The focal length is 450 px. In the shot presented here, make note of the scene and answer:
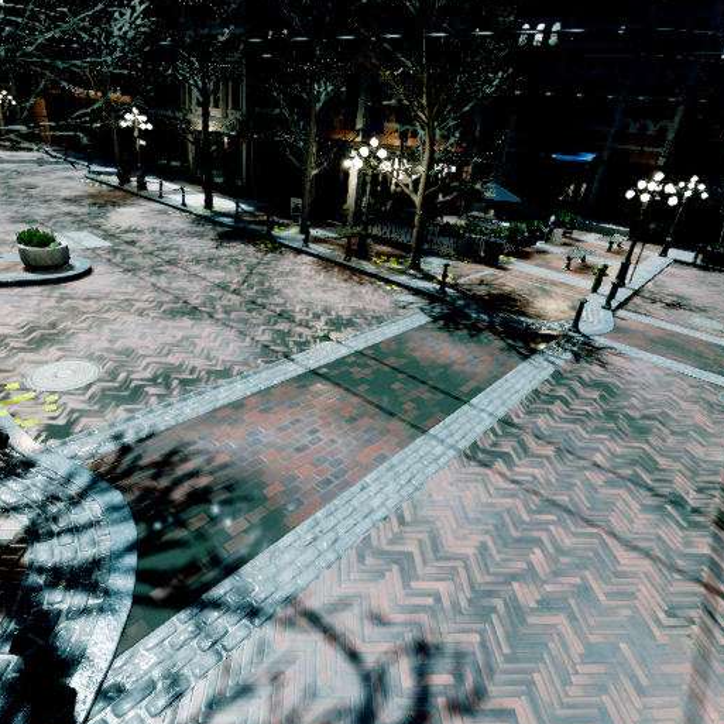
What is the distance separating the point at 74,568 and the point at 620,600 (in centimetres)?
536

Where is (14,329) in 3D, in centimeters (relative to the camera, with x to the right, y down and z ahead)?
(-646, -61, 834)

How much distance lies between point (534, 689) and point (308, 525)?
2.54 m

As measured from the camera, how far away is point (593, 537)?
5.39 meters

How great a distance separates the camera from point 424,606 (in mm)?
4349

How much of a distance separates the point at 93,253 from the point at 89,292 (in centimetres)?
345

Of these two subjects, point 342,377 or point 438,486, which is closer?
point 438,486

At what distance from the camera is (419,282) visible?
13489mm

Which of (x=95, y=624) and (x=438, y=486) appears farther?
(x=438, y=486)

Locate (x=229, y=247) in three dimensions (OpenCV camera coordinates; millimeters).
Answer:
(-4505, -3889, 15228)

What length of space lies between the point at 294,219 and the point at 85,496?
56.4ft

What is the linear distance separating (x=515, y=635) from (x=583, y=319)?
10.2 meters

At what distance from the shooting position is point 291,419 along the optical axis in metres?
6.77

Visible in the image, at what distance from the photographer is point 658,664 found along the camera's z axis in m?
4.12

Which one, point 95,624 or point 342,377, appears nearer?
point 95,624

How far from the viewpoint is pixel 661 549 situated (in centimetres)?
534

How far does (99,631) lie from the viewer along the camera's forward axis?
3746mm

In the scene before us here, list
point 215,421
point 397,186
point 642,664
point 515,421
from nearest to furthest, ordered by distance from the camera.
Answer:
point 642,664 < point 215,421 < point 515,421 < point 397,186

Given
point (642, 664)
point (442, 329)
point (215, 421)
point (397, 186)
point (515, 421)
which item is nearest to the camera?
point (642, 664)

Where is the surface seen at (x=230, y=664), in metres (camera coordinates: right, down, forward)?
(-1.07, 2.45, 3.69)

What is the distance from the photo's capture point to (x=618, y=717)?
3.68m

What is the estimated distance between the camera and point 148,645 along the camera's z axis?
147 inches

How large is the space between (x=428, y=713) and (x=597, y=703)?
1.44 m
